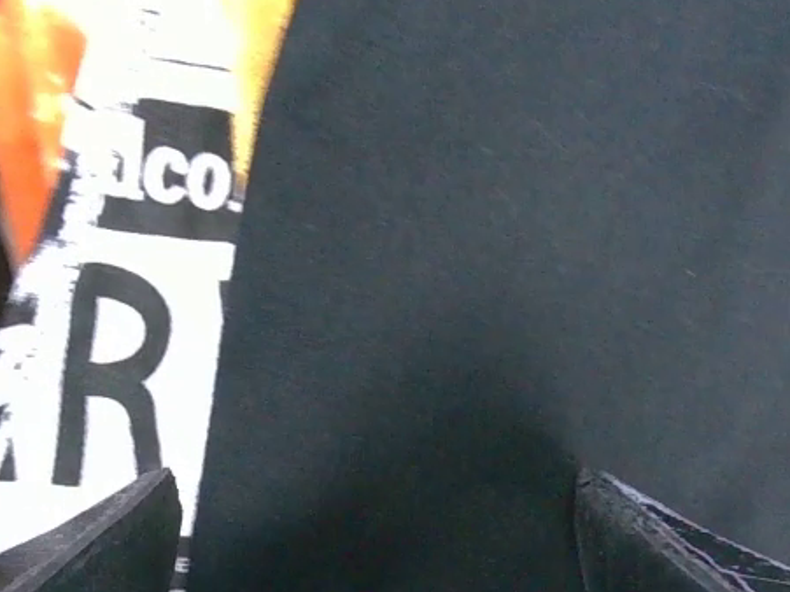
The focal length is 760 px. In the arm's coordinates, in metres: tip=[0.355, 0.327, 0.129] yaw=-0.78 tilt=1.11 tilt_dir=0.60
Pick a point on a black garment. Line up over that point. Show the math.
Black garment: pixel (549, 282)
Where the gripper would land: (375, 485)
Offset right in the picture ≈ 0.033 m
Offset up in the picture ≈ 0.042 m
Picture right, in the arm's axes = (cos(yaw), sin(yaw)) = (cos(-0.78), sin(-0.78)) = (0.711, -0.703)
Picture up, in the arm's axes = (-sin(yaw), cos(yaw)) = (0.703, 0.711)
Move = offset right × picture right + offset up × picture up = 0.033 × (0.711, -0.703) + 0.042 × (0.703, 0.711) = (0.053, 0.007) m
Target = tip + move = (0.355, 0.327) + (0.053, 0.007) = (0.408, 0.334) m
Length of the move = √(0.053² + 0.007²) = 0.053 m
Lined up before moving (within 0.02 m)? 0.053 ≥ 0.02, so no
